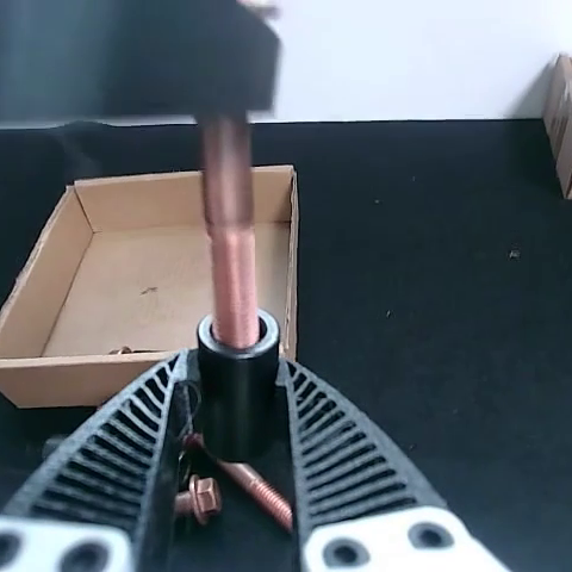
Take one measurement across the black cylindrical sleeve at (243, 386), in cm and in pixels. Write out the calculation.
True size ≈ 1.8 cm
Edge pixels: (200, 385), (277, 387)
Size in the image = √((277 - 200)² + (387 - 385)²) = 77 px
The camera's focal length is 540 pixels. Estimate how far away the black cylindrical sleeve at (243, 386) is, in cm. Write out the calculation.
Distance = focal length × true size / size in the image = 540 × 1.8 / 77 = 12.6 cm
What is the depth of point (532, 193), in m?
0.399
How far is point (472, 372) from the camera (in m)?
0.295
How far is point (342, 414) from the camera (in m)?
0.109
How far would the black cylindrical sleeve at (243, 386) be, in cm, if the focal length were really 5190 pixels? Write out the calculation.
Distance = focal length × true size / size in the image = 5190 × 1.8 / 77 = 121.3 cm
